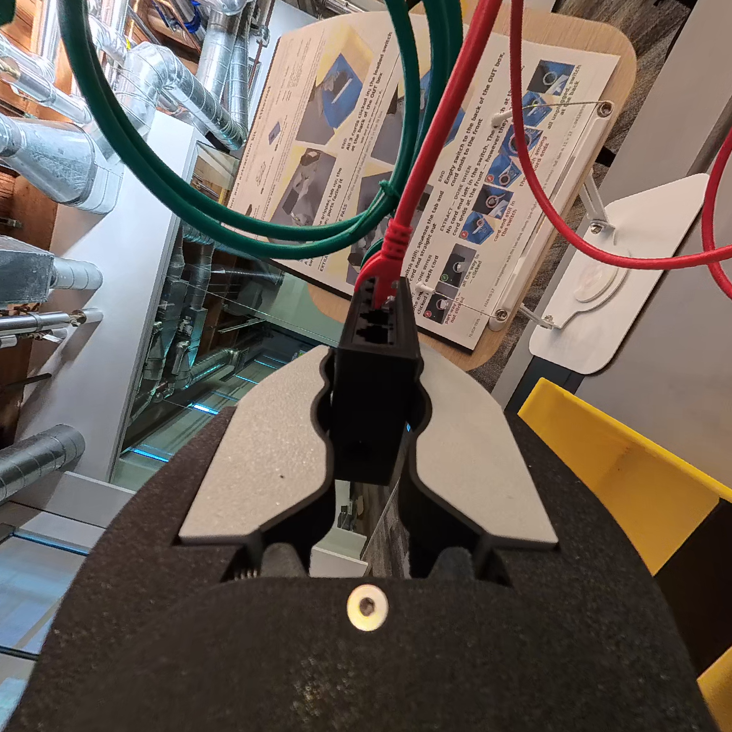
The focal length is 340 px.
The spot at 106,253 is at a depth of 2.54 m.
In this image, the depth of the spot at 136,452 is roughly 4.02 m.
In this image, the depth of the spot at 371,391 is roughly 0.10 m.
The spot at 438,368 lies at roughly 0.11 m from the camera.
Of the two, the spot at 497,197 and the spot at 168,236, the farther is the spot at 168,236.
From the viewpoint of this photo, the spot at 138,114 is 2.18 m away.
